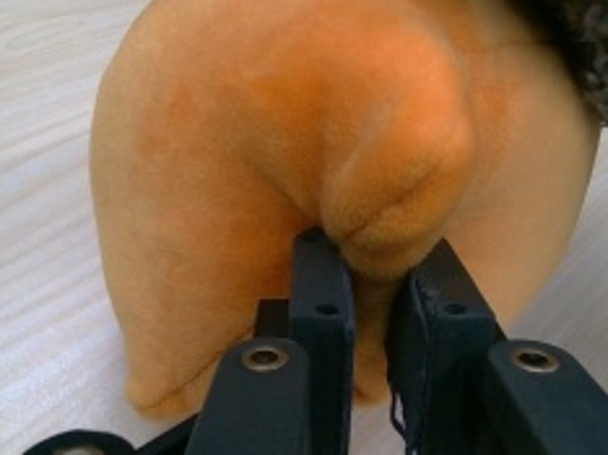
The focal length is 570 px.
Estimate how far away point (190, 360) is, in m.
0.129
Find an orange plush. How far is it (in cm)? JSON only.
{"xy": [339, 92], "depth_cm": 8.3}
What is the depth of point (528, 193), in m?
0.105
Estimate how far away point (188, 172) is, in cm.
9.7
